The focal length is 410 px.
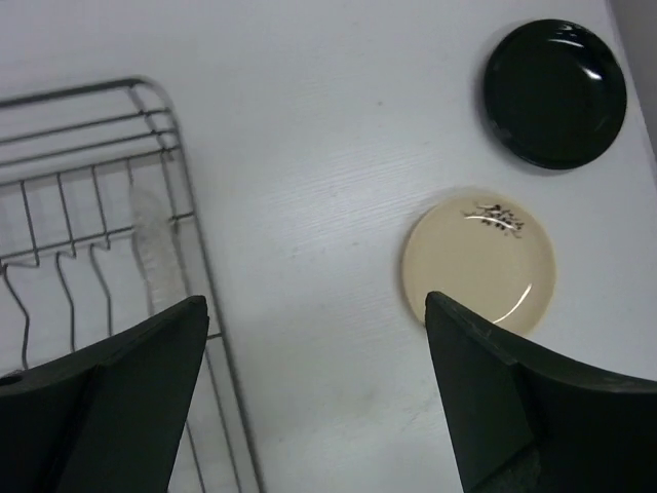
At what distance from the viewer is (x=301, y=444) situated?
37.3 cm

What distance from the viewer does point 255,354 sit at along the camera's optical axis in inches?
14.57

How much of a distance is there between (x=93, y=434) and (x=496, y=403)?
0.08m

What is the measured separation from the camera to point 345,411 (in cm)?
37.9

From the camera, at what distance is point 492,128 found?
406 millimetres

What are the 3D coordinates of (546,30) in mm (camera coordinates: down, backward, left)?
(-219, -402, -216)

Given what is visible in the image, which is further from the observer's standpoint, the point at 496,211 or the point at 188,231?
the point at 496,211

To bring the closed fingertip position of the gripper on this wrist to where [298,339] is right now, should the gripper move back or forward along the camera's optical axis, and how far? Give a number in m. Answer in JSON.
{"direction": "forward", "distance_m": 0.227}

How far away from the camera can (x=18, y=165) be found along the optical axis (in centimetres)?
35.2

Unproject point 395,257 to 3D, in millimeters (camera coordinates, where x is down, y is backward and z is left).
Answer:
(8, -391, -63)

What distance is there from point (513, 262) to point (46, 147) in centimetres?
44.6

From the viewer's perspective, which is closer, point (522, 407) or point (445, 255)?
point (522, 407)

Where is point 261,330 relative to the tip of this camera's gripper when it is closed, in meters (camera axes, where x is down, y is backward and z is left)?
(0.055, -0.222, 0.058)

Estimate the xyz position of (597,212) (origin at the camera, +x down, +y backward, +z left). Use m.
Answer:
(-0.039, -0.420, -0.280)

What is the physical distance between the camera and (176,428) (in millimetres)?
116

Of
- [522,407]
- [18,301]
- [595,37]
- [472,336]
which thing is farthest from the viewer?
[595,37]

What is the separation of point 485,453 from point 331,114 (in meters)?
0.34

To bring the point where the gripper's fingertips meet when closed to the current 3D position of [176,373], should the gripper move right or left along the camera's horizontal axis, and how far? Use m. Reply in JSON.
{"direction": "left", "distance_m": 0.039}

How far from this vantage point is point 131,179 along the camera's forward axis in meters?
0.36

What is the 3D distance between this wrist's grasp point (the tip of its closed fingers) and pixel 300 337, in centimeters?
23.7

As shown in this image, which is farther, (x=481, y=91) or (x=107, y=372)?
(x=481, y=91)

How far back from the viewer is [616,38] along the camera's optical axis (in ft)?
1.42

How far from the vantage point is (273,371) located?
1.220ft

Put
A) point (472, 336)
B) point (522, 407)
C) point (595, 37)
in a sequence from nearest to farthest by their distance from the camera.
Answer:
1. point (522, 407)
2. point (472, 336)
3. point (595, 37)

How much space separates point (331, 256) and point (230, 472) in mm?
216

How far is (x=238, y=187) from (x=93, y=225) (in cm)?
13.2

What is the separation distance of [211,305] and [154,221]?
0.301 feet
